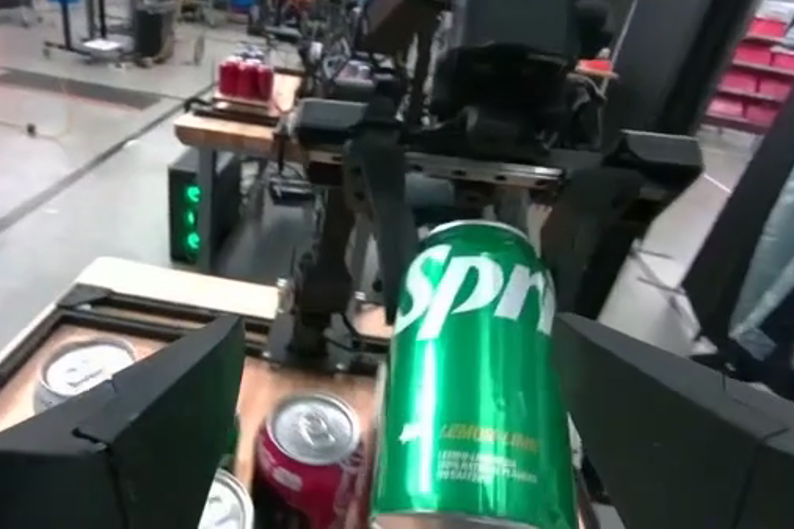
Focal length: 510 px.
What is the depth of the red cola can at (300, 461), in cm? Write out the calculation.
Real size: about 6.0 cm
Opposite edges: (256, 461), (363, 461)
Size in the image = 363 - 256 = 107 px
Depth = focal length * real size / size in the image = 510 * 6.0 / 107 = 28.6 cm
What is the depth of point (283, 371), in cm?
73.2
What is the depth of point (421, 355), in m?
0.183
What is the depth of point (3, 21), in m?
5.380
